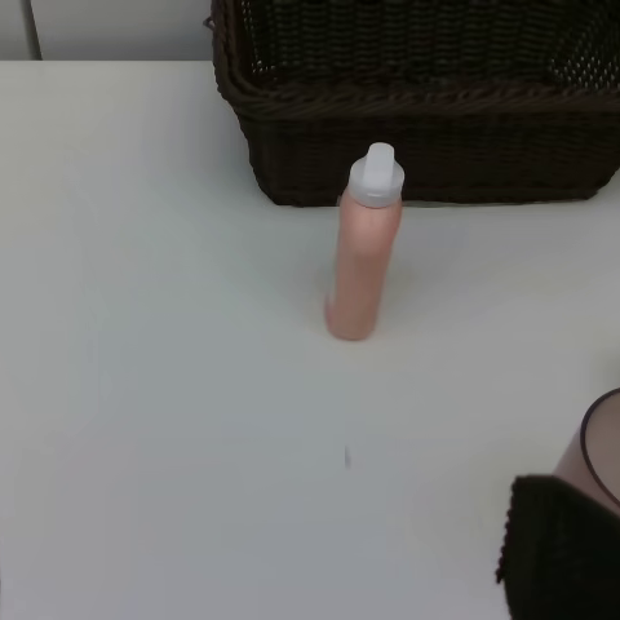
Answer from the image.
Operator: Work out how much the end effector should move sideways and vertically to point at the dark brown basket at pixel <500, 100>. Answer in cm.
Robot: Right: 16 cm, then up: 1 cm.
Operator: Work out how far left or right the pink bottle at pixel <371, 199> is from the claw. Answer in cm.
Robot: Right: 7 cm.
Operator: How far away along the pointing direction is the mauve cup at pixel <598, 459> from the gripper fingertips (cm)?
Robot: 17 cm.
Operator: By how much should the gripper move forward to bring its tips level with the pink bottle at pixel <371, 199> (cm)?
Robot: 28 cm.
